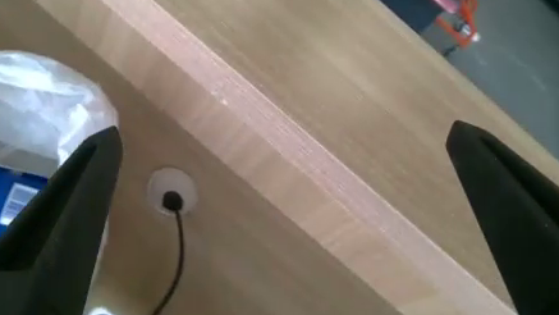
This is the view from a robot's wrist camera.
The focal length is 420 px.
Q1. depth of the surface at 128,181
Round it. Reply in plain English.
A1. That's 47 cm.

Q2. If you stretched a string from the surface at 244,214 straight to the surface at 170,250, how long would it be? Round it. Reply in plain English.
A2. Around 11 cm, point to point.

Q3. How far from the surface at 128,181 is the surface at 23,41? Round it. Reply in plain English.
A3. 21 cm

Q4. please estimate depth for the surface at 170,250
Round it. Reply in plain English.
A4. 46 cm, roughly.

